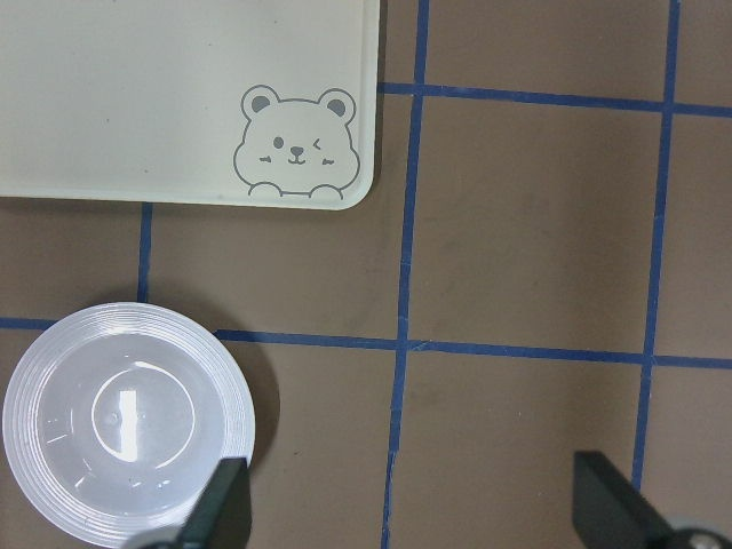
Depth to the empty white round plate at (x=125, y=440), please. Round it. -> 50 cm from the camera.
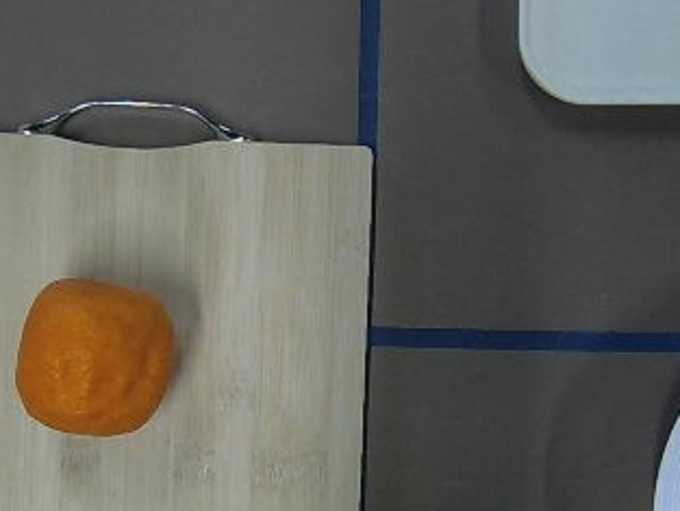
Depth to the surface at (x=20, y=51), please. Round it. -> 51 cm from the camera.
